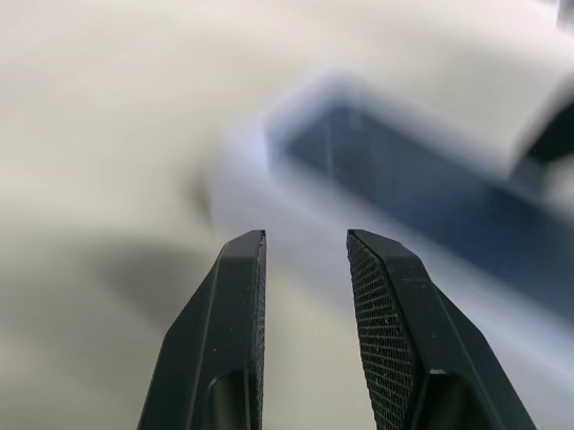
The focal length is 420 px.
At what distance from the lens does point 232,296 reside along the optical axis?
0.069 meters

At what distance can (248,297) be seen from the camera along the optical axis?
6.9cm

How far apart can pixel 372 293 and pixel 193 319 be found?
33mm

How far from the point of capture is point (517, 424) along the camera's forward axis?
5.6 cm

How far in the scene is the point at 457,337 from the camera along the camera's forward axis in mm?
63

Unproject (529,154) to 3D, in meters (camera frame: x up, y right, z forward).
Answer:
(0.023, 0.094, 0.164)

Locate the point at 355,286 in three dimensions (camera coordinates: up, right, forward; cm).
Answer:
(-1.6, 1.6, 9.6)

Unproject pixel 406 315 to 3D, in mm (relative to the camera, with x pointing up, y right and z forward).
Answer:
(-15, 18, 65)

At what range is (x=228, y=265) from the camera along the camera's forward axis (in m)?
0.075

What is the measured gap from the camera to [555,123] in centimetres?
16.3

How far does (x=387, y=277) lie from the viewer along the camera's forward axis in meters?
0.072

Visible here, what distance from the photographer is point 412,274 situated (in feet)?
0.239

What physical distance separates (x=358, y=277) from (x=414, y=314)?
0.090 ft

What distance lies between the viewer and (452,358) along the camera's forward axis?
60mm

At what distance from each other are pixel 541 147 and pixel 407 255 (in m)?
0.118
